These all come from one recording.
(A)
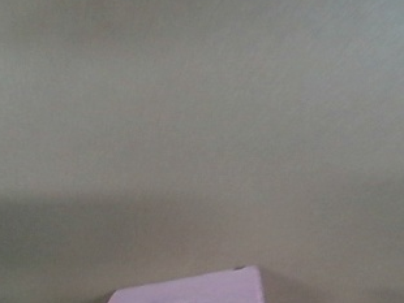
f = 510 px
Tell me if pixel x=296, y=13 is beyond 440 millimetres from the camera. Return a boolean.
false

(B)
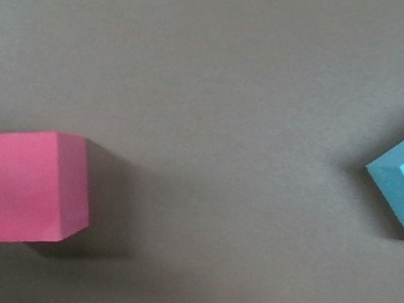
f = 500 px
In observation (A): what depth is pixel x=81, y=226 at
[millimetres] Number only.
223

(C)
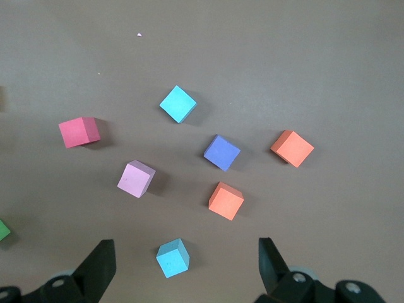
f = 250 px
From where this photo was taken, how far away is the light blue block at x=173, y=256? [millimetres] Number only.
592

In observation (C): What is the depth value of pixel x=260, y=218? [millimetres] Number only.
627

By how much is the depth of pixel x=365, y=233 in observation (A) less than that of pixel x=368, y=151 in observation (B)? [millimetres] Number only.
106

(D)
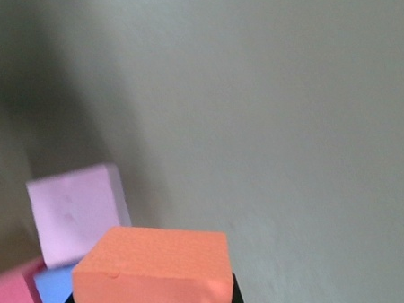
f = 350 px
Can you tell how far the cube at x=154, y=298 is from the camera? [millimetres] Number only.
123

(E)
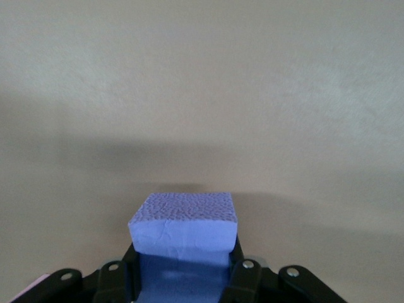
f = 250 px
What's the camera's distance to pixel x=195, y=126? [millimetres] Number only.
233

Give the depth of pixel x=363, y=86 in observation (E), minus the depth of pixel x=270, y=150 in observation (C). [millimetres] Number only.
-396

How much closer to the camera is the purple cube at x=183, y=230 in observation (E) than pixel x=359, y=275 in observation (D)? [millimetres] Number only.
200

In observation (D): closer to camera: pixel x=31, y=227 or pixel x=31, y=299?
pixel x=31, y=299

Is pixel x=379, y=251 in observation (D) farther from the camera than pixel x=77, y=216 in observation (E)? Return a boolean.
true

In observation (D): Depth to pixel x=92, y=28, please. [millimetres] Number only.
313

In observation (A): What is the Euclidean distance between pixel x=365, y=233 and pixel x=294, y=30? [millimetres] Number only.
92

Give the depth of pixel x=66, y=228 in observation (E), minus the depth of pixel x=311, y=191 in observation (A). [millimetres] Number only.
52

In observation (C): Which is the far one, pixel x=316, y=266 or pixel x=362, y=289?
pixel x=316, y=266

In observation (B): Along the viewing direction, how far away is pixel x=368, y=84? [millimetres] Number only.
321

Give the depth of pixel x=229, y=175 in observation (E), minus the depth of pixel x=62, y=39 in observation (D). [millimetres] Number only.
-77

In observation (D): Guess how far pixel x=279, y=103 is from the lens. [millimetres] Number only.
325

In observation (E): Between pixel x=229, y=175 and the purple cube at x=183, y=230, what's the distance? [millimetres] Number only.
118

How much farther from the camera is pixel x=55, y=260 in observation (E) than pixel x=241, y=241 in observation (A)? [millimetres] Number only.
54

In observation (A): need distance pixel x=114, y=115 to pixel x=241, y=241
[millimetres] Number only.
77

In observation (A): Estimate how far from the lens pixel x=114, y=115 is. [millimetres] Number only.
218

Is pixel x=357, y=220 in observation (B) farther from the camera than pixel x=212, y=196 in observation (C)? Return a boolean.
false

